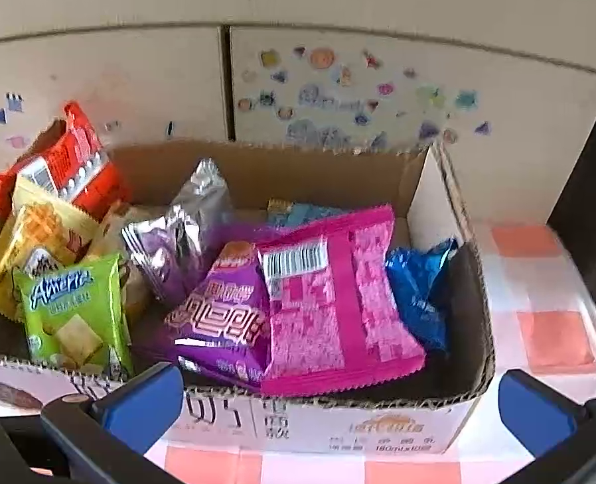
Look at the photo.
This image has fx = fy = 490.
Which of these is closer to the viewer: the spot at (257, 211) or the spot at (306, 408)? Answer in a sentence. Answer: Of the spot at (257, 211) and the spot at (306, 408), the one in front from the camera's view is the spot at (306, 408).
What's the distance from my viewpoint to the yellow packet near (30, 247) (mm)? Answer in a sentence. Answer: By my estimate, the yellow packet near (30, 247) is 263 millimetres from the camera.
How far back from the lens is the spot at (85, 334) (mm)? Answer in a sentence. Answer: Along the camera's viewing axis, the spot at (85, 334) is 232 millimetres out.
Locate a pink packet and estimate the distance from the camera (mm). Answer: (339, 307), 209 millimetres
